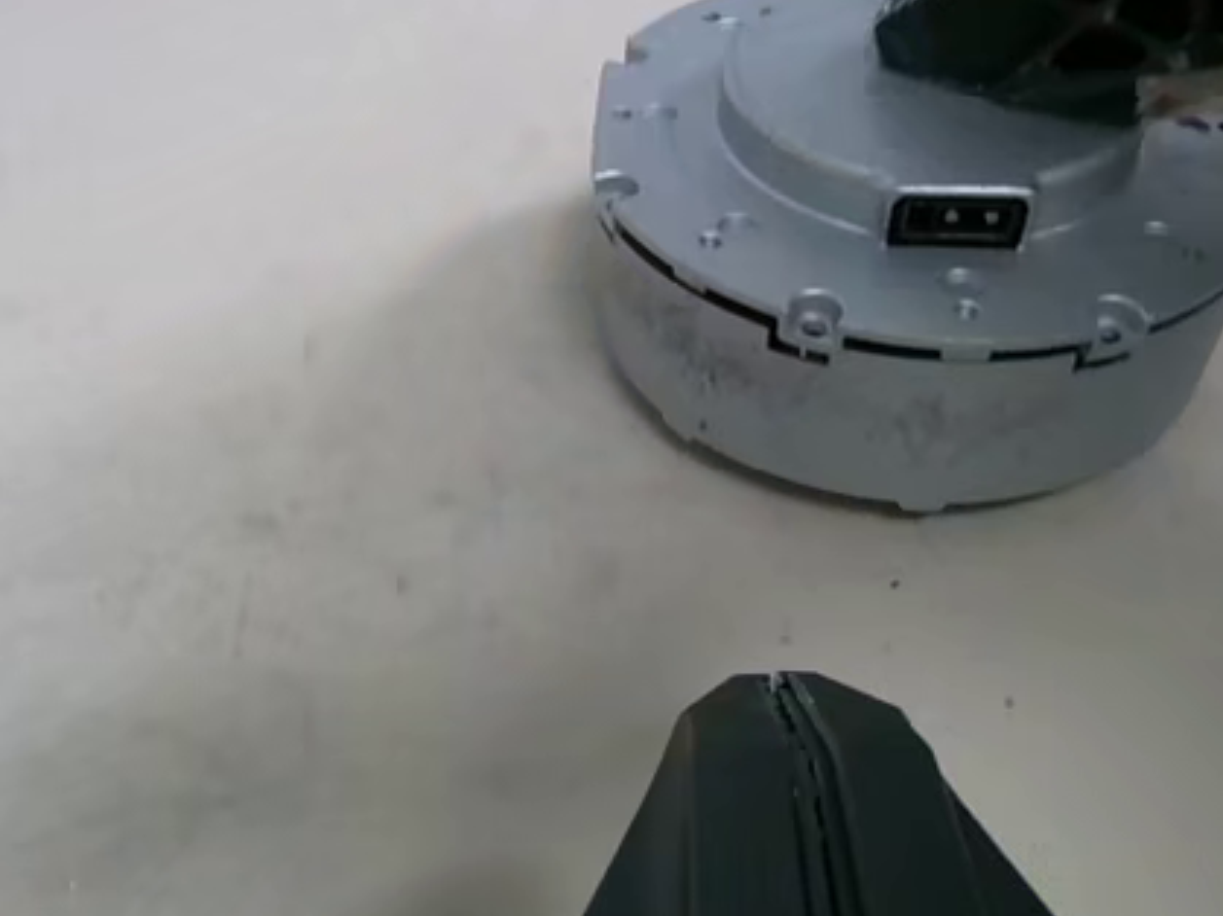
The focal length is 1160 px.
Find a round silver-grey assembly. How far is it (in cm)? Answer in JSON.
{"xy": [900, 290], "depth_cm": 13.2}
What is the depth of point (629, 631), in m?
0.14
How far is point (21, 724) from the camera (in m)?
0.13
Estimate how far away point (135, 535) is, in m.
0.15
